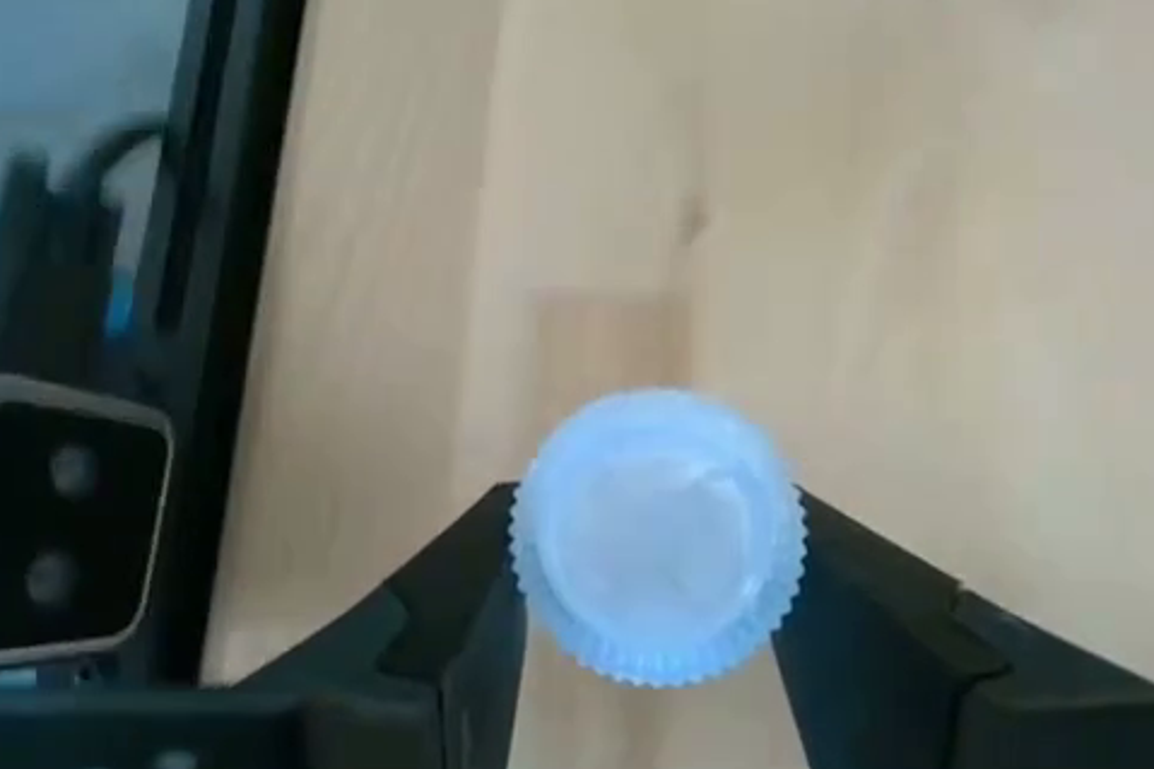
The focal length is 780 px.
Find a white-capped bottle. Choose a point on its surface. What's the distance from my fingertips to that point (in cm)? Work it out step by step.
Where the fingertips would meet: at (649, 513), depth ~ 10.9 cm
White-capped bottle: at (654, 536), depth ~ 8.3 cm
Forward = object depth - fingertip depth = 8.3 - 10.9 = -2.6 cm
Right of the fingertips ~ -0.2 cm
Down from the fingertips ~ -0.2 cm
Total distance = sqrt(forward**2 + right**2 + down**2) = sqrt((-2.6)**2 + (-0.2)**2 + (-0.2)**2) = 2.6 cm
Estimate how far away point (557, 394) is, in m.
0.16
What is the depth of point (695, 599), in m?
0.08
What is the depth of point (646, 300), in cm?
15.7
